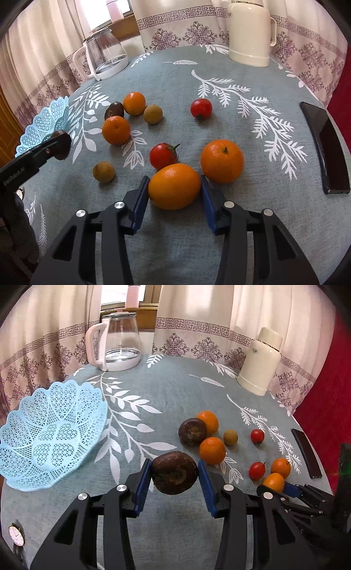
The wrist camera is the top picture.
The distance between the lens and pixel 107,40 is 327 millimetres.
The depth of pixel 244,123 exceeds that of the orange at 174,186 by 62 millimetres.
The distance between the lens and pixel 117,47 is 372 millimetres.
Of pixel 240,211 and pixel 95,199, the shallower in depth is pixel 240,211.
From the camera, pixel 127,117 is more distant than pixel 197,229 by 118 millimetres.
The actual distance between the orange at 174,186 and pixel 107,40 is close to 522 millimetres.
